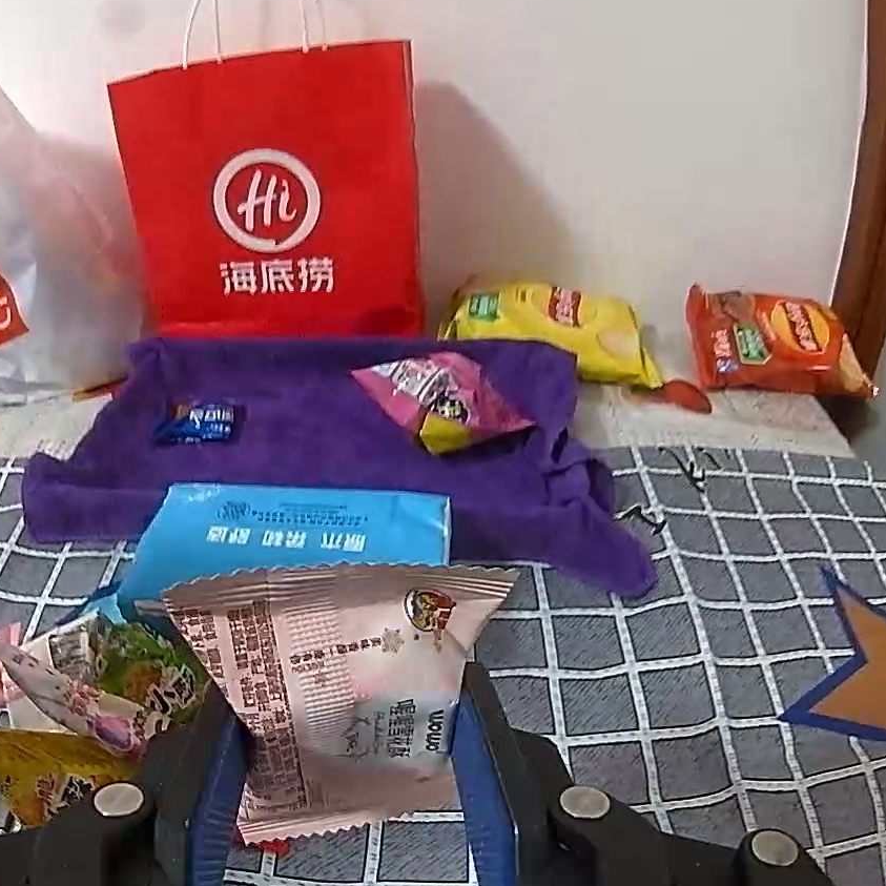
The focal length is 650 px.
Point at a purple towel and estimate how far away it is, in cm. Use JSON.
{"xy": [318, 441], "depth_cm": 46.7}
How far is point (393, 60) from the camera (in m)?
0.37
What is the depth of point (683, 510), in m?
0.39
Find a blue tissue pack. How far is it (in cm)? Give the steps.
Pixel: (297, 531)
Opposite edges: (133, 555), (448, 500)
Size in the image = √((448 - 133)² + (555 - 500)²) = 320 px
Real size ≈ 16.3 cm
Depth = focal length · real size / size in the image = 650 · 16.3 / 320 = 33.1 cm
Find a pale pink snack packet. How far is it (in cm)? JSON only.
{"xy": [340, 683], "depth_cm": 10.2}
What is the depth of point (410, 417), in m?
0.42
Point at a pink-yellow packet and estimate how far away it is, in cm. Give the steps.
Pixel: (445, 405)
Opposite edges: (410, 432), (474, 366)
Size in the image = √((474 - 410)² + (432 - 366)²) = 92 px
Real size ≈ 6.3 cm
Depth = focal length · real size / size in the image = 650 · 6.3 / 92 = 44.5 cm
